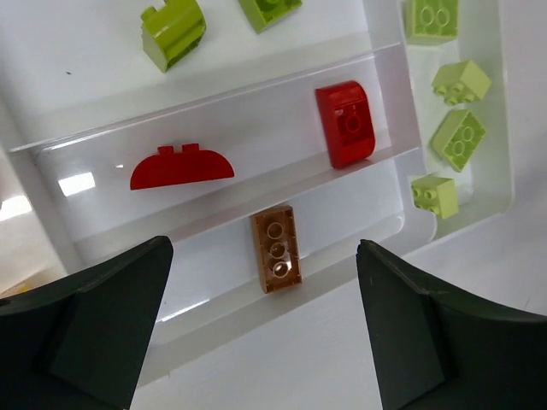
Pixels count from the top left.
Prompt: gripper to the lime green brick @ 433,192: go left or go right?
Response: Right

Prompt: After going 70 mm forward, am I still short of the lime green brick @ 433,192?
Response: Yes

